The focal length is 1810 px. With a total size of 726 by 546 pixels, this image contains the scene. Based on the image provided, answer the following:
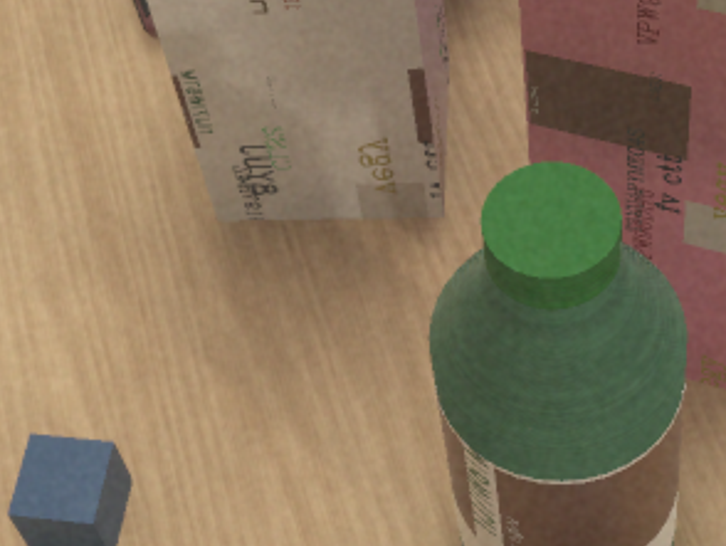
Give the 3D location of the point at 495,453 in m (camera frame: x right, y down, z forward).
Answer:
(0.031, 0.042, 0.429)

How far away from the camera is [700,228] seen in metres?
0.480

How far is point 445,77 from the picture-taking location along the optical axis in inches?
23.83

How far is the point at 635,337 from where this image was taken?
0.411 meters

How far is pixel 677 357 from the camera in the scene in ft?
1.389

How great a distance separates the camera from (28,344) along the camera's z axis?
0.583 metres

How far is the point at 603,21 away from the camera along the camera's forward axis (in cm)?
42.2

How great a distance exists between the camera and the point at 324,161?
1.860 ft

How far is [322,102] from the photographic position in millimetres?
541

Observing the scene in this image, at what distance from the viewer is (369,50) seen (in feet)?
1.700

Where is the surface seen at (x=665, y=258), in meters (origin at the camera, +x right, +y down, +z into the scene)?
(0.082, -0.004, 0.498)
